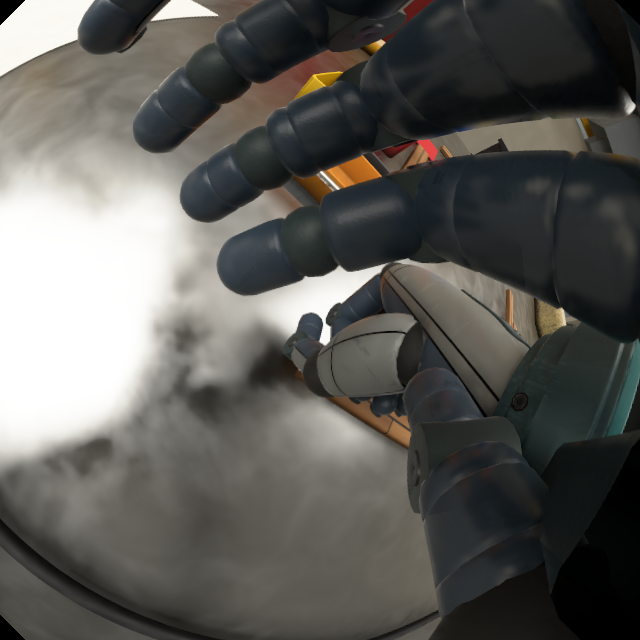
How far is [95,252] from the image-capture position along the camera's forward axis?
0.377 ft

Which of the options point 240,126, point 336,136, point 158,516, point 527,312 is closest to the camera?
point 336,136

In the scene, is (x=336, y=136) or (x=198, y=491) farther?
(x=198, y=491)

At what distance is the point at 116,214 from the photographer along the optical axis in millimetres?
124

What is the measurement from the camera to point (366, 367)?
0.282ft

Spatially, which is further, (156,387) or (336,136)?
(156,387)

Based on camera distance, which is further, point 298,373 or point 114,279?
point 298,373

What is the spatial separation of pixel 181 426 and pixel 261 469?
61 mm

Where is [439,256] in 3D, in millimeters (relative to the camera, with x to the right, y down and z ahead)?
(19, -10, 39)

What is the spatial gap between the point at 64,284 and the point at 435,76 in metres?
0.183

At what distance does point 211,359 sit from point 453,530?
154 mm

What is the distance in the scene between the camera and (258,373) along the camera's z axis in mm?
167

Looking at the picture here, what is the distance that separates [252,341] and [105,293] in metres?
0.101

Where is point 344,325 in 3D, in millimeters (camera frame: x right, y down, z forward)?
(13, 3, 143)

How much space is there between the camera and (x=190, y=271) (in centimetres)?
15.1

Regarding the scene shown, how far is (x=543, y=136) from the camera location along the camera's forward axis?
5.535 ft

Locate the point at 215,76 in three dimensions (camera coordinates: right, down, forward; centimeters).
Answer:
(-1.7, -3.9, 2.7)

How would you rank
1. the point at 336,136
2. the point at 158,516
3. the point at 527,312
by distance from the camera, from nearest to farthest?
the point at 336,136 < the point at 158,516 < the point at 527,312

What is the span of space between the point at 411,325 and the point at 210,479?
14.8 centimetres

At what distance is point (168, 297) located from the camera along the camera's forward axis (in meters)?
0.141

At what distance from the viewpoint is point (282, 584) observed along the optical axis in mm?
135

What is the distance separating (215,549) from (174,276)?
18.6 centimetres

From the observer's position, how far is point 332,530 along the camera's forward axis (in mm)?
172
